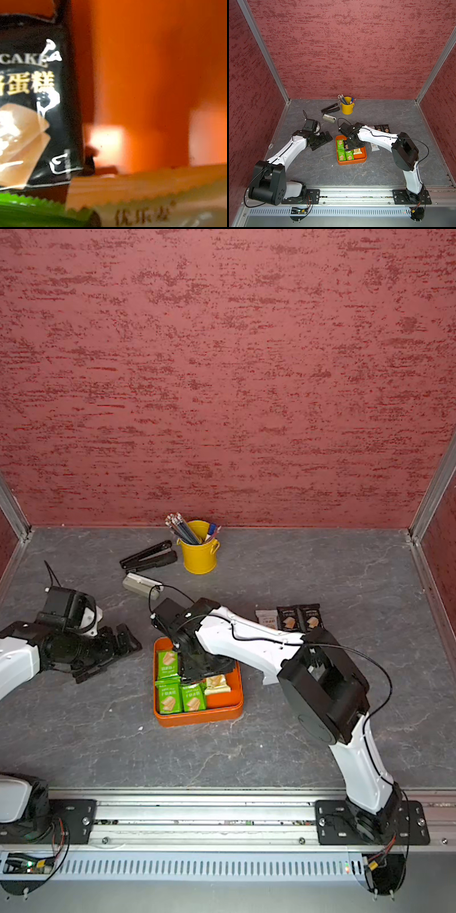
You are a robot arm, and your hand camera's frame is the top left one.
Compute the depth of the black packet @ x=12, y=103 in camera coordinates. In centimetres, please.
roughly 11 cm

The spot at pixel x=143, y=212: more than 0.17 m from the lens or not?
no

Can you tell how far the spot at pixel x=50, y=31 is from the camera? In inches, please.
roughly 4 in

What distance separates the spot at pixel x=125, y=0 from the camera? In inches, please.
roughly 4 in

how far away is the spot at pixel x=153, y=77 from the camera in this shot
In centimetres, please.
roughly 12 cm

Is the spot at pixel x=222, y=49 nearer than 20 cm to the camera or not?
yes

